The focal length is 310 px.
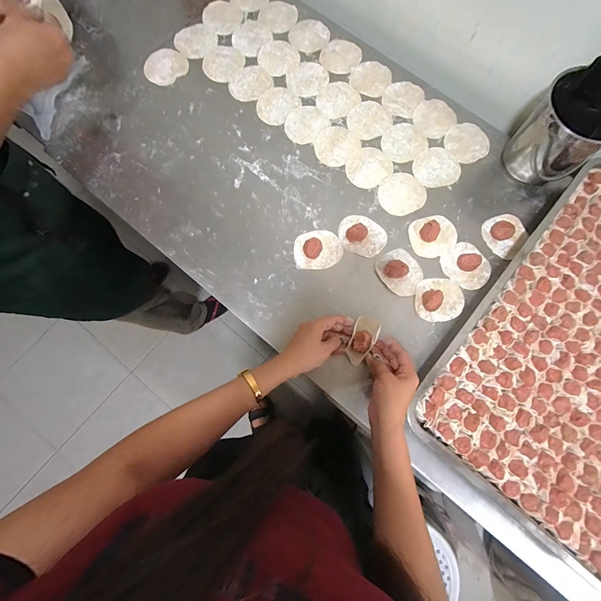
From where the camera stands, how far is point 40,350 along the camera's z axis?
1.278 meters

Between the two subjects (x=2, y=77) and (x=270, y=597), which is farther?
(x=2, y=77)

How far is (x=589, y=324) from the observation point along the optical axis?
0.495 metres

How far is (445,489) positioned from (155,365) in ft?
3.770

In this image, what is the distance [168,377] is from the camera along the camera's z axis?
1277mm

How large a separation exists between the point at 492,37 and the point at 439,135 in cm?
16.6

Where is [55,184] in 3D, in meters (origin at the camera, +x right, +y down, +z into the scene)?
(-0.427, -0.202, 0.535)

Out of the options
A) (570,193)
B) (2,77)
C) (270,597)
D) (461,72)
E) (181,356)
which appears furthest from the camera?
(181,356)

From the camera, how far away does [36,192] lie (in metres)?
0.507

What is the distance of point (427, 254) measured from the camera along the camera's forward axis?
0.546 metres

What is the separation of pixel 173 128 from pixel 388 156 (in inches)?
16.36

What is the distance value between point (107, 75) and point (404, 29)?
58.4cm

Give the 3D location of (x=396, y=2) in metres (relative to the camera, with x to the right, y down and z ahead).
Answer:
(0.180, -0.562, 0.580)

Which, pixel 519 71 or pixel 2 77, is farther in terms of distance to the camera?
pixel 519 71

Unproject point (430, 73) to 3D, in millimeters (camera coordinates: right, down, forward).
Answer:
(255, -447, 606)

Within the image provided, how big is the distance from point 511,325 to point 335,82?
561mm

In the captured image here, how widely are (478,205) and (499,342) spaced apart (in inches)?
9.97

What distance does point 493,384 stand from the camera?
474mm

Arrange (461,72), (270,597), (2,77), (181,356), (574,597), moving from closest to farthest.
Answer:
(270,597), (2,77), (574,597), (461,72), (181,356)

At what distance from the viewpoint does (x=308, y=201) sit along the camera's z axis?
56.8 cm

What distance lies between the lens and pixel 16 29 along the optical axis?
14.09 inches

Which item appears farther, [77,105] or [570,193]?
[77,105]

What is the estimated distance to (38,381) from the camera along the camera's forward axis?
1.316 m
